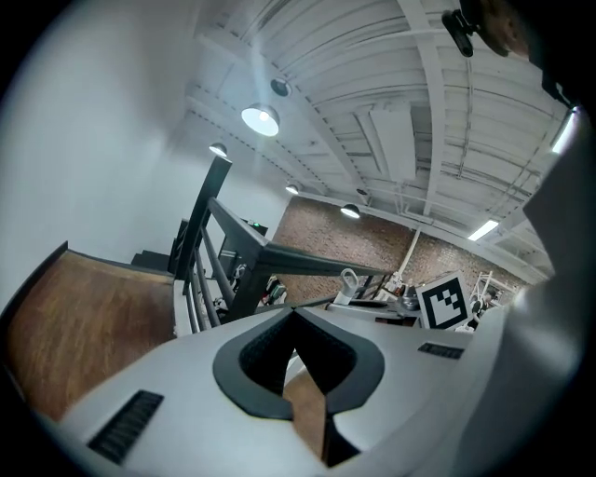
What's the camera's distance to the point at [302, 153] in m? 3.99
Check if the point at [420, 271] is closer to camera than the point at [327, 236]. Yes.
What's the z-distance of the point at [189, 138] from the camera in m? 3.45
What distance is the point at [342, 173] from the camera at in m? 4.17
